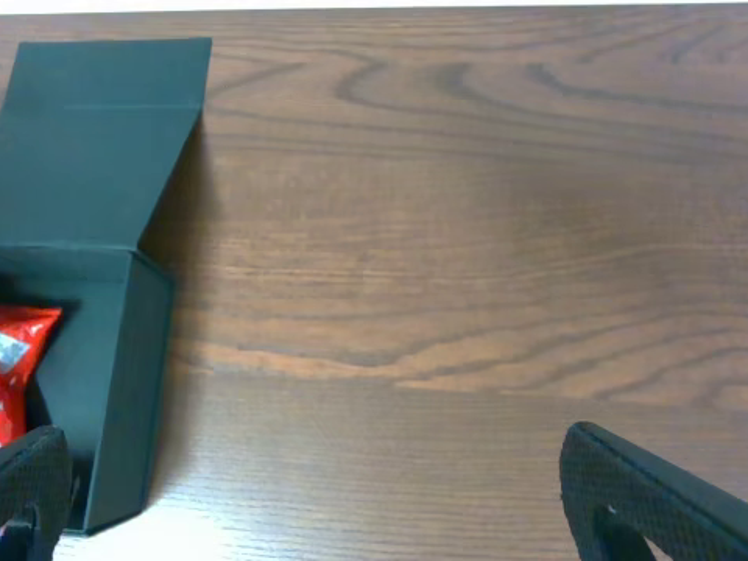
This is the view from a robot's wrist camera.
<question>remaining gripper advance to the box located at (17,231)? Answer in a sentence.</question>
<answer>Along the gripper's pointing direction, the box lies ahead of the fingertips by 0.27 m.</answer>
<question>Find the left/right offset of the box relative to the tips of the gripper. Answer in a sentence.</question>
<answer>The lateral shift required before the jaws line up with the box is 0.21 m to the left.</answer>
